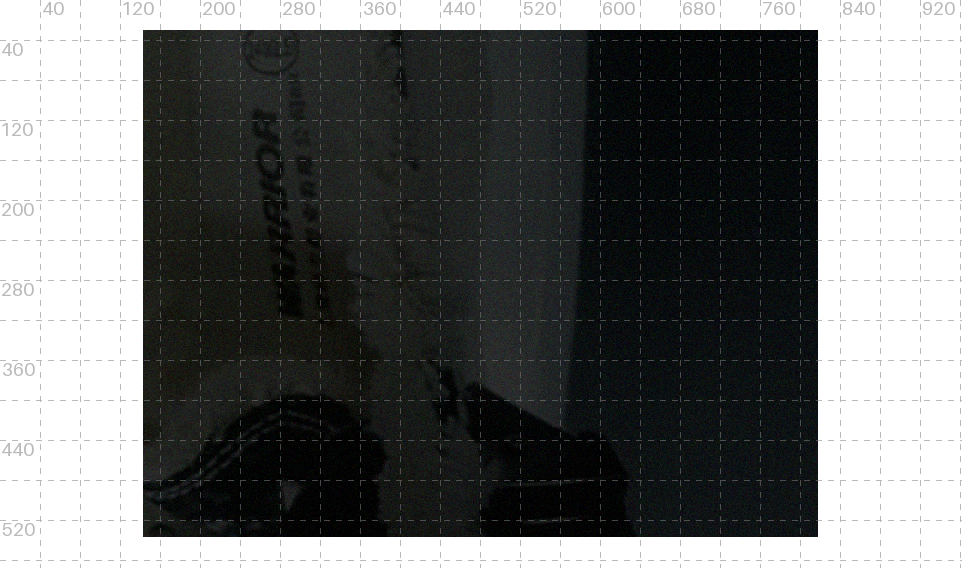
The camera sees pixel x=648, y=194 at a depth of 28.8 cm.
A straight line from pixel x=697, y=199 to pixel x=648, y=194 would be 3.0 cm long.
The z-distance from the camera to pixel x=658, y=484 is 32.0 cm.
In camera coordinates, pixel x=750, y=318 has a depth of 28.5 cm.
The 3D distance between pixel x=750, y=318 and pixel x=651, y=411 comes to 8.5 cm.
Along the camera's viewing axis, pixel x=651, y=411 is 31.2 cm out.
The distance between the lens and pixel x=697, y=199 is 28.1 cm.
